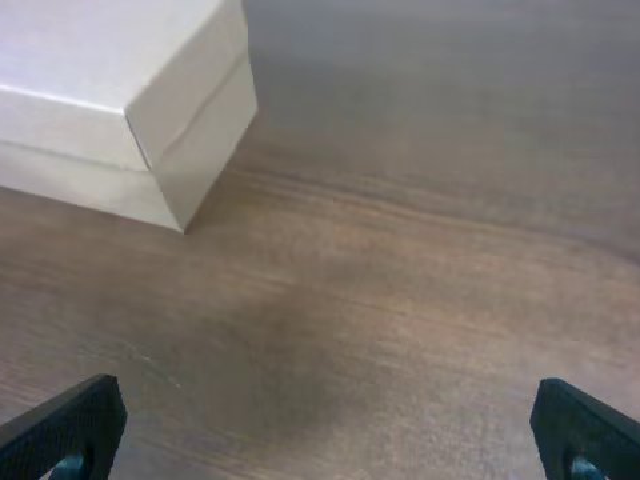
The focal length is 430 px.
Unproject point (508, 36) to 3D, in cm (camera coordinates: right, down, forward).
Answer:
(18.8, -20.2, 42.3)

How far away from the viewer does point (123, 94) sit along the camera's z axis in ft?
0.708

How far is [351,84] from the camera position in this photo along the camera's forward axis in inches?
15.06

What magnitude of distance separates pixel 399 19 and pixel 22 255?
400 mm

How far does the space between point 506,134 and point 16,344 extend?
366 mm

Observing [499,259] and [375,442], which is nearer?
[375,442]

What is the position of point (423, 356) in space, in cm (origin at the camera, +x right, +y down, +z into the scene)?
(5.8, 6.5, 24.0)

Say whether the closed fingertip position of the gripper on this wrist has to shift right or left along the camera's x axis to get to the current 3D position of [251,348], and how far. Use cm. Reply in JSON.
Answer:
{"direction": "left", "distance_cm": 4.1}

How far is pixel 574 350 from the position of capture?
239 mm

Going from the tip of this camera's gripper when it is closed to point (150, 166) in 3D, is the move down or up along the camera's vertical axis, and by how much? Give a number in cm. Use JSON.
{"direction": "up", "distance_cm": 7.6}

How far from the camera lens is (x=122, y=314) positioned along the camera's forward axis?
260 mm

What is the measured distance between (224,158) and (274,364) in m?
0.164

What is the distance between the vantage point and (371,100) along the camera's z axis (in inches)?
14.55

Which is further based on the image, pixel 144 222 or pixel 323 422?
pixel 144 222

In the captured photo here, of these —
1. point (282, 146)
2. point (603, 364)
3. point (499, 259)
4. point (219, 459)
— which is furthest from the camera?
point (282, 146)

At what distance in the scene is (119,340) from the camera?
0.250 meters

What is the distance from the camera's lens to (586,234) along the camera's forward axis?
0.932 ft

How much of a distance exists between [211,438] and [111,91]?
0.595ft

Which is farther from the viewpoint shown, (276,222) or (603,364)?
(276,222)

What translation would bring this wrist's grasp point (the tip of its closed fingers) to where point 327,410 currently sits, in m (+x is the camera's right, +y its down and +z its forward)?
(0.002, 0.054, 0.130)

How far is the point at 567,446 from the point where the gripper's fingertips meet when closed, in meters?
0.048

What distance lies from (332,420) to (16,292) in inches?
8.25

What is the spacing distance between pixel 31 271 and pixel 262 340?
160 millimetres

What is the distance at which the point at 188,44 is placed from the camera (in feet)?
0.808

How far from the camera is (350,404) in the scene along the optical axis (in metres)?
0.226

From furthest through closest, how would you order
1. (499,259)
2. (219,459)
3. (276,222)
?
(276,222) → (499,259) → (219,459)

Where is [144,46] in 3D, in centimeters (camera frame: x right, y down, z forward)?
(-9.7, -10.8, 24.1)
